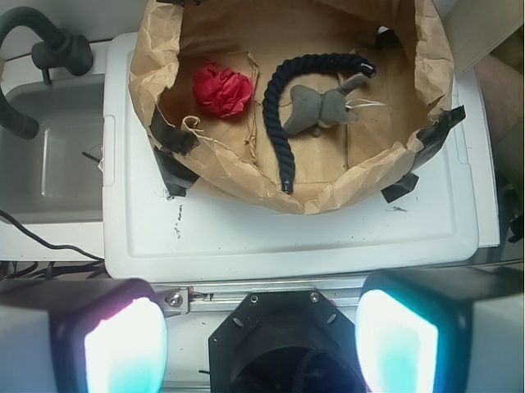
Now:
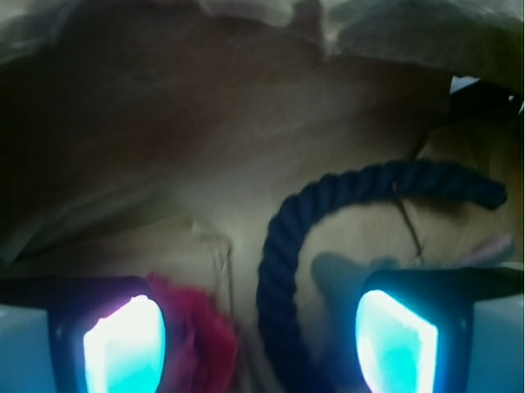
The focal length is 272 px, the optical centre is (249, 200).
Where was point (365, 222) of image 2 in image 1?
[319, 80]
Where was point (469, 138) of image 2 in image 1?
[382, 58]
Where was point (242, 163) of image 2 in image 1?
[274, 43]
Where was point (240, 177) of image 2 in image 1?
[271, 48]
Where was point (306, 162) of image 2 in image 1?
[301, 50]
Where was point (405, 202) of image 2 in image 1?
[339, 74]
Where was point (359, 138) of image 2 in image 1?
[328, 46]
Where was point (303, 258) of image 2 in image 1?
[287, 86]
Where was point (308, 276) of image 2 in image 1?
[287, 94]
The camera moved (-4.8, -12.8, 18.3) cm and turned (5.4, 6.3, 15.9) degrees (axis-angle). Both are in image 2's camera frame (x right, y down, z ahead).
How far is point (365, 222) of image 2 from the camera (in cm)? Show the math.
Same point in image 1: (319, 80)
Lens distortion: small
With the camera's turn undone = (319, 80) rotated by (-5.4, -6.3, -15.9) degrees = (256, 101)
Disparity in y = 101 - 222 = -121 px
Pixels from centre = 101 - 200 = -99 px
Depth = (focal length * move down - pixels from centre * move ahead) / disparity = (272 * (-12.8) - (-99) * 18.3) / (-121) = (-3481.6 - (-1811.7)) / (-121) = -1669.9 / (-121) = 13.8 cm
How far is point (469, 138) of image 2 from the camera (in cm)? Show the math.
Same point in image 1: (382, 58)
Lens distortion: too large to triangulate
Estimated depth ~ 13.6 cm
